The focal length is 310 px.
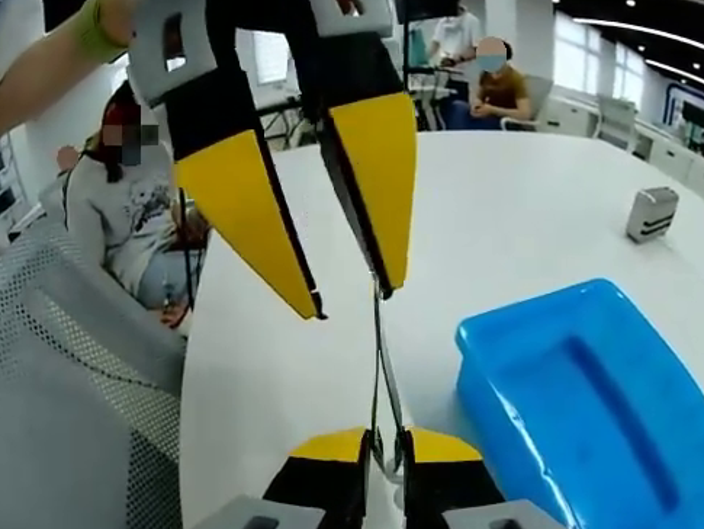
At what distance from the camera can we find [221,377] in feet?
0.612

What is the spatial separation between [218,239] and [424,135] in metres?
0.507

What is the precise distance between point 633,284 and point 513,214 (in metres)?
0.165

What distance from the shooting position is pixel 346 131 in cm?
6.3

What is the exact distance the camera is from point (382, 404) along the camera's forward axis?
163 mm

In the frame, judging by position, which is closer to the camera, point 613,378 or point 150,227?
point 613,378

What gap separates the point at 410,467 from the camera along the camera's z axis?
70 millimetres

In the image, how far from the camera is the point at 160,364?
0.622 ft

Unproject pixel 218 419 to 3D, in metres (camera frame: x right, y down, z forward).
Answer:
(-0.085, 0.094, 0.160)

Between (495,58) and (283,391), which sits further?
(495,58)

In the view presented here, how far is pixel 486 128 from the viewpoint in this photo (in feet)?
5.214

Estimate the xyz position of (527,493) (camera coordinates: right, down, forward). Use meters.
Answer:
(0.072, 0.097, 0.087)

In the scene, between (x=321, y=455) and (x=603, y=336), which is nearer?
(x=321, y=455)

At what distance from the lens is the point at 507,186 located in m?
0.391

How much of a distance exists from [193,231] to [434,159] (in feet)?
2.194

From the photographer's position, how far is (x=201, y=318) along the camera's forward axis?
0.235m

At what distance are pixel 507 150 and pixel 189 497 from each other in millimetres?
702

